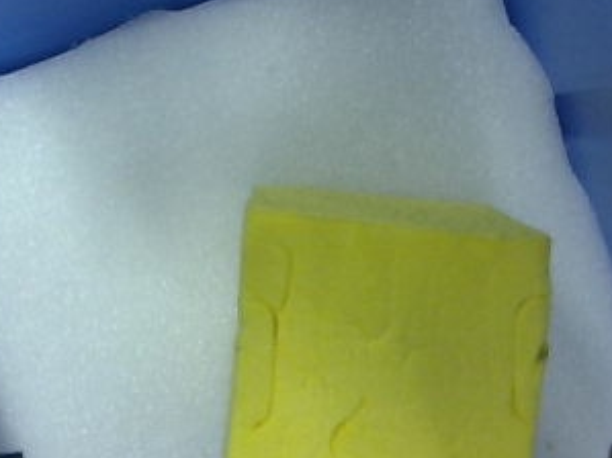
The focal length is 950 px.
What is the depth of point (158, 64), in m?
0.24
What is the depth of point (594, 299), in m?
0.24
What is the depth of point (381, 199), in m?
0.23
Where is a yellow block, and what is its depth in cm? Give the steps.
Location: (391, 354)
Edge pixels: (236, 363), (539, 391)
Size in pixels = √((539 − 236)² + (391 − 363)²) = 304 px
Physical size ≈ 5.6 cm
Distance = focal length × physical size / size in pixels = 950 × 5.6 / 304 = 17.5 cm
